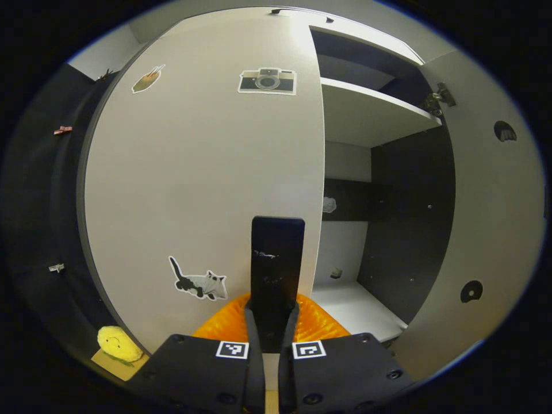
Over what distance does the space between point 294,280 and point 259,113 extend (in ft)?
0.458

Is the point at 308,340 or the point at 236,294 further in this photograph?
the point at 236,294

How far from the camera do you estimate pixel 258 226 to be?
100 millimetres

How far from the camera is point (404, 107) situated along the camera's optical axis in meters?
0.181

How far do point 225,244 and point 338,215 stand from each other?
363 mm

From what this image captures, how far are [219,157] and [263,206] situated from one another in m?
0.054

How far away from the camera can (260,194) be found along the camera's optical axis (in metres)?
0.136

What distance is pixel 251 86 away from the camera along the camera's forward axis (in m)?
0.125

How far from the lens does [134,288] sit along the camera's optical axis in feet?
0.441

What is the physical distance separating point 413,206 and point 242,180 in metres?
0.328

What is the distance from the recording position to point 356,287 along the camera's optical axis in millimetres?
444

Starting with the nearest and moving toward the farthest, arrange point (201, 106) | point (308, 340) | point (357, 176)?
point (308, 340) → point (201, 106) → point (357, 176)

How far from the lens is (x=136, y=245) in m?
0.130

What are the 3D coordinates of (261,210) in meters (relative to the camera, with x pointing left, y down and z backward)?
(0.010, 0.003, -0.137)

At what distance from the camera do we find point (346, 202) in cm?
44.0

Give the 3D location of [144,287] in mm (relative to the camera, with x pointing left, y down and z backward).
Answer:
(135, 93, -135)

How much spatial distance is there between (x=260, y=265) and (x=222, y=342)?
2.14 inches

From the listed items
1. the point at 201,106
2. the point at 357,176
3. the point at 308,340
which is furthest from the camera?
the point at 357,176

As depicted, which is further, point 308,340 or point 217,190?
point 217,190

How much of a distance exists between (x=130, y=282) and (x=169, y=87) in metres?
0.230

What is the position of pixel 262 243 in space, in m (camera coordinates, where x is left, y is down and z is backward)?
(0.007, 0.023, -0.100)

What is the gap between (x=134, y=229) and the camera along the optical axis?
12.9cm

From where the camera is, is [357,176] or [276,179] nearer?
[276,179]
